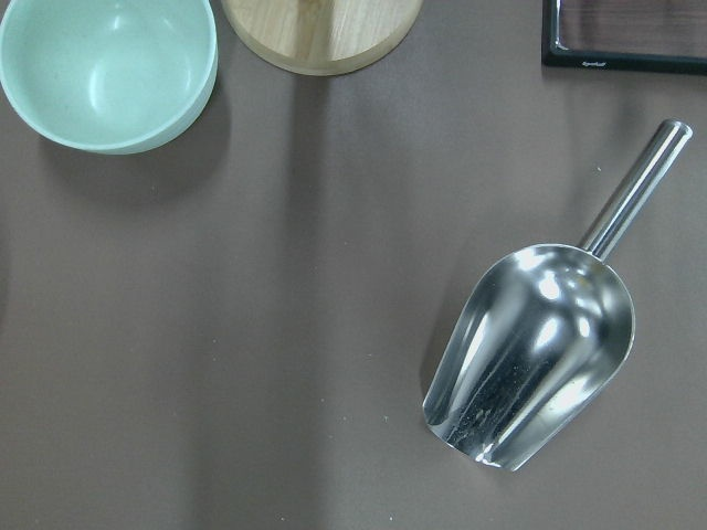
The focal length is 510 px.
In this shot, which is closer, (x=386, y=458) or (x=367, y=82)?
(x=386, y=458)

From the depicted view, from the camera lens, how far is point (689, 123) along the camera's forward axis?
35.6 cm

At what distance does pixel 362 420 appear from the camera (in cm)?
33.8

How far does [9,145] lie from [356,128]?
247 mm

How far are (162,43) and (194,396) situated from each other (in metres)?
0.248

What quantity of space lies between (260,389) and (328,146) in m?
0.173

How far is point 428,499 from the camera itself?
332 mm

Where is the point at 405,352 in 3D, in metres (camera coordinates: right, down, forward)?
(0.034, 0.060, 0.342)

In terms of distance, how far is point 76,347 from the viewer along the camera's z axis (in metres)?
0.346

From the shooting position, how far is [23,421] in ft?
1.118

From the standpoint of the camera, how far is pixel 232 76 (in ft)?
1.199

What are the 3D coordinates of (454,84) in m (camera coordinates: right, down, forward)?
(0.071, -0.127, 0.362)

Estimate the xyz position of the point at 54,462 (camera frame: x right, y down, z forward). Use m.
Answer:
(-0.199, 0.132, 0.338)

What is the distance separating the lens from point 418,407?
33.8 centimetres

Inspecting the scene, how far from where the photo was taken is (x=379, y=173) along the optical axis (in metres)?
0.356

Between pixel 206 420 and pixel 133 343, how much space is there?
71mm

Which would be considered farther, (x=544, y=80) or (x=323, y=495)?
(x=544, y=80)

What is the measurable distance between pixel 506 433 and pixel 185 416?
0.208 m

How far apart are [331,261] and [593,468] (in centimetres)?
21.9

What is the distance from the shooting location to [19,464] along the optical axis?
0.338 metres
